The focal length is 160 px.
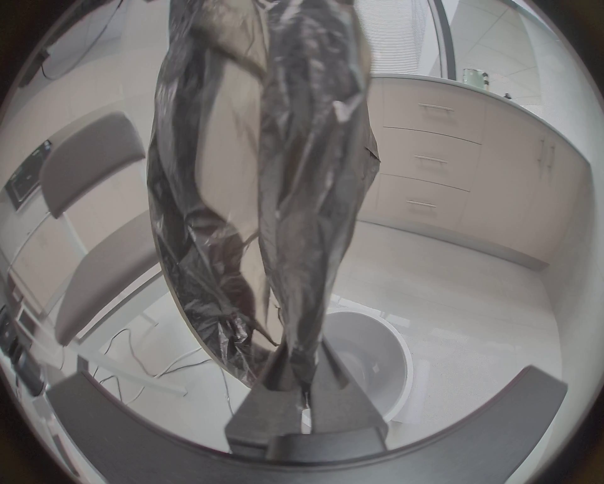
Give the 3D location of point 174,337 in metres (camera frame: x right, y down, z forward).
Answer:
(-0.517, 0.384, 0.494)

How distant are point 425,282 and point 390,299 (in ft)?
0.65

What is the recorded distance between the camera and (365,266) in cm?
71.5

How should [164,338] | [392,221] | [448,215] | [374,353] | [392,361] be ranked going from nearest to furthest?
[392,361]
[374,353]
[164,338]
[448,215]
[392,221]

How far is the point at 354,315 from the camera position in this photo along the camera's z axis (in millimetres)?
307

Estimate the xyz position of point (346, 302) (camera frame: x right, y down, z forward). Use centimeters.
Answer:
(16.7, 23.0, 58.9)

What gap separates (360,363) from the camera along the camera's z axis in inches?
14.46

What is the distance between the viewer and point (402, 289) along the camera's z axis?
0.59 metres

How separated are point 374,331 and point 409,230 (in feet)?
2.52

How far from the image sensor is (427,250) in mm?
729

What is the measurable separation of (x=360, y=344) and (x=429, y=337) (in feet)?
1.01

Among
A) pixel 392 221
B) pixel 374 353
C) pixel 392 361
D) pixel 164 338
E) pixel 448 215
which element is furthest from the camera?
pixel 392 221

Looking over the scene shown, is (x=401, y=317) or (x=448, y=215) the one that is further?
(x=448, y=215)

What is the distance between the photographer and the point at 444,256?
2.234ft

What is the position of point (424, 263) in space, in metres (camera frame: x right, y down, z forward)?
(0.590, 0.101, 0.670)

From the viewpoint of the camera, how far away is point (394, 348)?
0.829 ft

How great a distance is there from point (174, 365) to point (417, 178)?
50.07 inches

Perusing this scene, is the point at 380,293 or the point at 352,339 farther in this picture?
the point at 380,293

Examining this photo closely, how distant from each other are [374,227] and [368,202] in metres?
0.17

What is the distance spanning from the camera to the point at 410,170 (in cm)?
63.5

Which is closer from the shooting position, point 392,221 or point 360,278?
point 360,278

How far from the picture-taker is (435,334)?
0.42 meters

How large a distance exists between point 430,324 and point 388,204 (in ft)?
1.96
